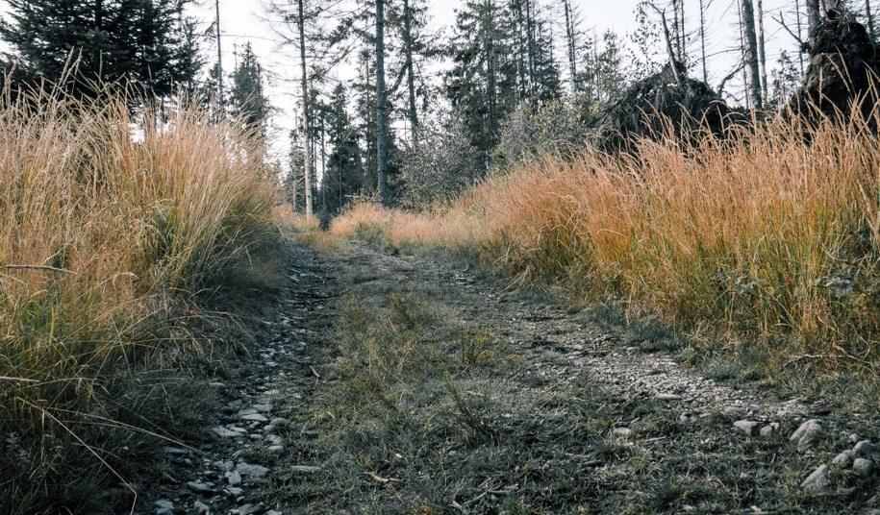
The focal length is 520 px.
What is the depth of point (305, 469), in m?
2.191
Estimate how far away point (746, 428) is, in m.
2.055
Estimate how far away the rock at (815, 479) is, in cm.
165.1
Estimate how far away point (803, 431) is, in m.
1.909
